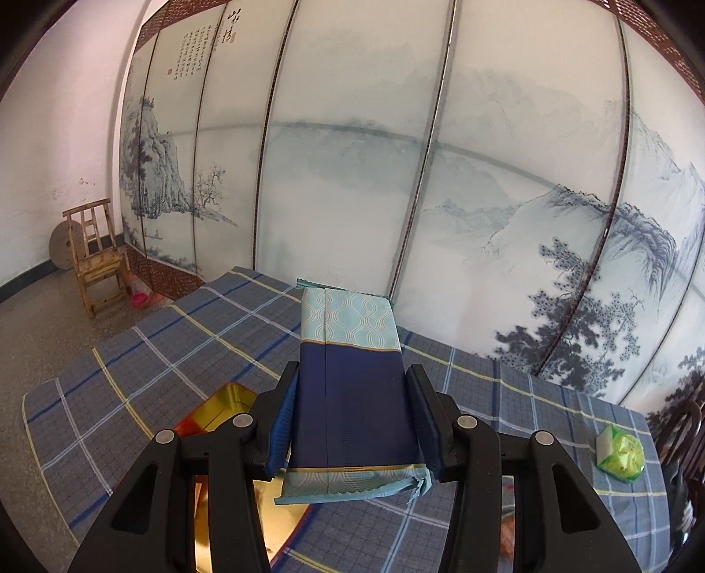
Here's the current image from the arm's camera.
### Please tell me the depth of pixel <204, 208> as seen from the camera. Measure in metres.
Roughly 1.00 m from the viewpoint.

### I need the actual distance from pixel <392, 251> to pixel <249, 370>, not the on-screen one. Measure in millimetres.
About 470 mm.

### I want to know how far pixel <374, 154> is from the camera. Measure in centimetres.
Close to 62 cm.

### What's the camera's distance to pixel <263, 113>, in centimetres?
68 cm from the camera.

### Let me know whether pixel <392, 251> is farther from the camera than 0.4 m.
yes

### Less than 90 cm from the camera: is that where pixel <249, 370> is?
yes

